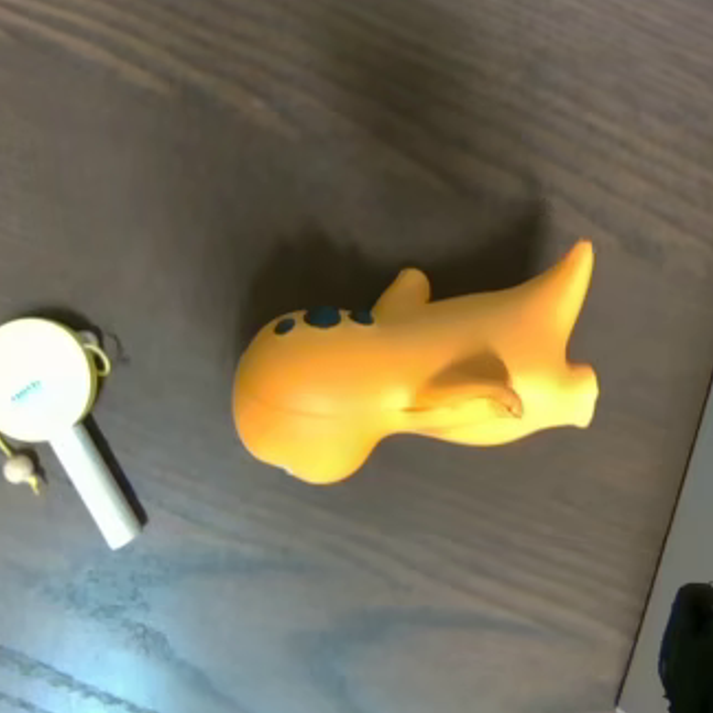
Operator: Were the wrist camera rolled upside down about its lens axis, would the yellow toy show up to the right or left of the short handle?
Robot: Left
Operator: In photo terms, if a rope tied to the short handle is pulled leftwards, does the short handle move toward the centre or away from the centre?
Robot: Away from the centre
